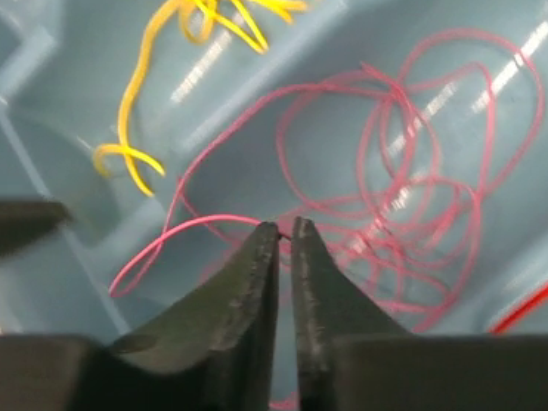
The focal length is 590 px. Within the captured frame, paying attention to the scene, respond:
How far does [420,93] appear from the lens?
266 mm

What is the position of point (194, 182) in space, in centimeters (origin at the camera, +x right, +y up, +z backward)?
(-3.4, 1.0, -25.1)

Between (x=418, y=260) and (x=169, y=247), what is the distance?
11.6 cm

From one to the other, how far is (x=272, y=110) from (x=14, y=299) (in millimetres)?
132

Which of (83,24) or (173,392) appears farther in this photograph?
(83,24)

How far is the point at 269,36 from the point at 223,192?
0.309 feet

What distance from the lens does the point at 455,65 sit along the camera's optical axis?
0.854 feet

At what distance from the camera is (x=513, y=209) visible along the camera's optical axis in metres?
0.248

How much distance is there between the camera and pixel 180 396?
61 millimetres

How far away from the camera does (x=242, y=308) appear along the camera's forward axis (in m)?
0.093

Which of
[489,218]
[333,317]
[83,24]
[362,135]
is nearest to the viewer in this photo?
[333,317]

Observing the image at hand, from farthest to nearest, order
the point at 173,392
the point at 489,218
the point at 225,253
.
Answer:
the point at 489,218, the point at 225,253, the point at 173,392

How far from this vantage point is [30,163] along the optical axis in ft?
1.000

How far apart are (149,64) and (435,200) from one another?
17.5 cm

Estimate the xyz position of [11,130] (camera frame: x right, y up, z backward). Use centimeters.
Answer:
(-13.8, 4.0, -31.2)

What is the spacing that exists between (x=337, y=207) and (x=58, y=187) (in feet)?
0.473

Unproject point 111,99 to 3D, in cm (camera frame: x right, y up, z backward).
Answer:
(-9.2, 6.0, -33.3)

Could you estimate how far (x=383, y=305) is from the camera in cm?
9.0

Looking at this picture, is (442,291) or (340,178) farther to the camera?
(340,178)

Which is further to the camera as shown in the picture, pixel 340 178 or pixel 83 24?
pixel 83 24

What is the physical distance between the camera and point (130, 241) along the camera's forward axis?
0.276m

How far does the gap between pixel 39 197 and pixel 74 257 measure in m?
0.039

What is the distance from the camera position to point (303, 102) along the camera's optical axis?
0.246 m
